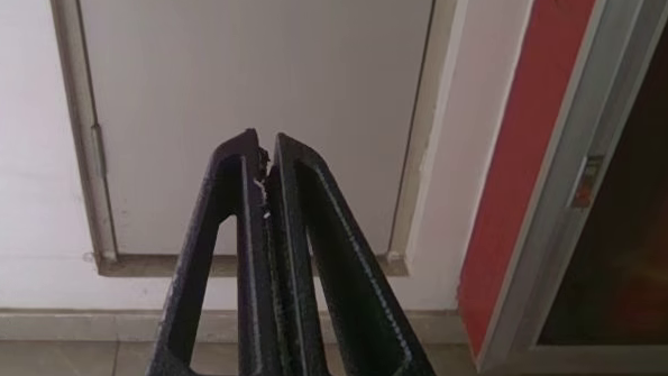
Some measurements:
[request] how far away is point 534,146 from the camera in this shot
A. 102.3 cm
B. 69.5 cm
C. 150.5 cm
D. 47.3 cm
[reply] A. 102.3 cm
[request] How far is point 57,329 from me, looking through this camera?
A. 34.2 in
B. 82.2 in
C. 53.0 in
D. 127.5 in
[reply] C. 53.0 in
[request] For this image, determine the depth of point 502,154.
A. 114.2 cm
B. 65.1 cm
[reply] A. 114.2 cm
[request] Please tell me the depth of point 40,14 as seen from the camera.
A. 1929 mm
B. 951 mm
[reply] B. 951 mm
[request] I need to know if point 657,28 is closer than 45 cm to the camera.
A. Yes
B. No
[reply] B. No
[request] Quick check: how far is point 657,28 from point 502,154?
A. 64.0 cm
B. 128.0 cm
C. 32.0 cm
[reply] C. 32.0 cm
